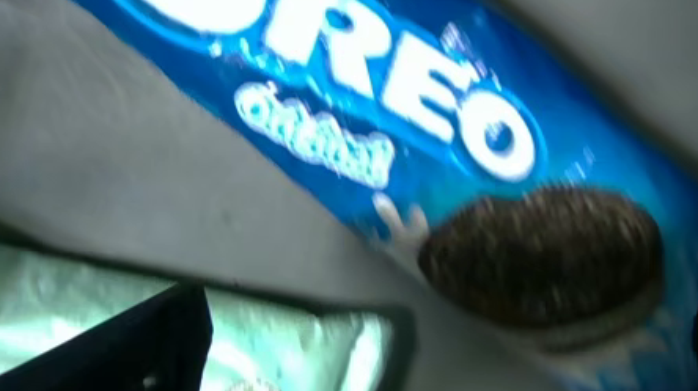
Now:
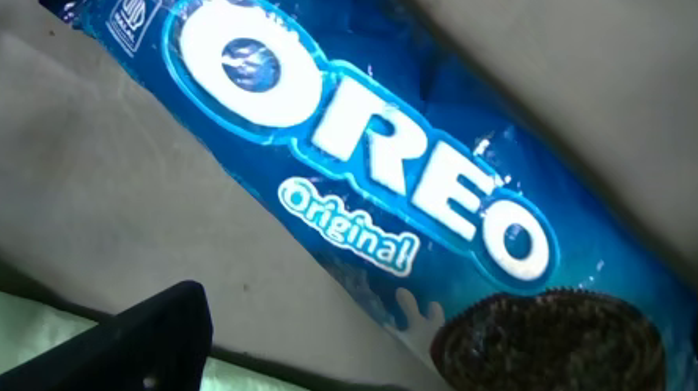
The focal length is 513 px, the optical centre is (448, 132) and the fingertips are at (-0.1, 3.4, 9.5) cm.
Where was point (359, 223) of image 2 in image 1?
[327, 132]
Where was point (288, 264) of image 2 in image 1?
[263, 188]
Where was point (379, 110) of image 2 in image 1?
[334, 3]
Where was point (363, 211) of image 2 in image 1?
[330, 119]
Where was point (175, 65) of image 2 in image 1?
out of view
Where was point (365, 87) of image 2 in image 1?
out of view
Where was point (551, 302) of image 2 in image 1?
[539, 200]
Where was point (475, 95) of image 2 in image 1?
out of view
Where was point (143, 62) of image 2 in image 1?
out of view
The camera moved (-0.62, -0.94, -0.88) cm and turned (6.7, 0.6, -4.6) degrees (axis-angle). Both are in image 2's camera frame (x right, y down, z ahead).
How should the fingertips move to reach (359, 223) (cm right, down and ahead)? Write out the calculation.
Match in image 1: (327, 132)
Lens distortion: small
With the camera's turn undone = (327, 132) rotated by (-6.7, -0.6, 4.6) degrees = (319, 182)
Shift in y = 182 - 223 = -41 px
Pixels from centre = 182 - 132 = 50 px
Depth = (focal length * move down - pixels from centre * move ahead) / shift = (513 * (-0.94) - 50 * (-0.88)) / (-41) = (-482.22 - (-44)) / (-41) = -438.22 / (-41) = 10.7 cm
Right of the camera = (x - centre x) * depth / focal length = (359 - 448) * 10.7 / 513 = -1.9 cm
Down from the camera = (y - centre y) * depth / focal length = (223 - 132) * 10.7 / 513 = 1.9 cm
From the fingertips = (right, down, depth) - fingertips = (-1.9, 1.9, 10.7) - (-0.1, 3.4, 9.5) = (-1.8, -1.5, 1.2) cm
Between the fingers? no
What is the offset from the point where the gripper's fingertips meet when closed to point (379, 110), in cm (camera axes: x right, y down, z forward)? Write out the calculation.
Match in image 1: (334, 3)
Lens distortion: small
With the camera's turn undone = (334, 3) rotated by (-6.7, -0.6, 4.6) degrees = (339, 56)
Shift in y = 56 - 110 = -54 px
Pixels from centre = 56 - 132 = -76 px
Depth = (focal length * move down - pixels from centre * move ahead) / shift = (513 * (-0.94) - (-76) * (-0.88)) / (-54) = (-482.22 - 66.88) / (-54) = -549.1 / (-54) = 10.2 cm
Right of the camera = (x - centre x) * depth / focal length = (379 - 448) * 10.2 / 513 = -1.4 cm
Down from the camera = (y - centre y) * depth / focal length = (110 - 132) * 10.2 / 513 = -0.4 cm
From the fingertips = (right, down, depth) - fingertips = (-1.4, -0.4, 10.2) - (-0.1, 3.4, 9.5) = (-1.3, -3.8, 0.7) cm
Between the fingers? no
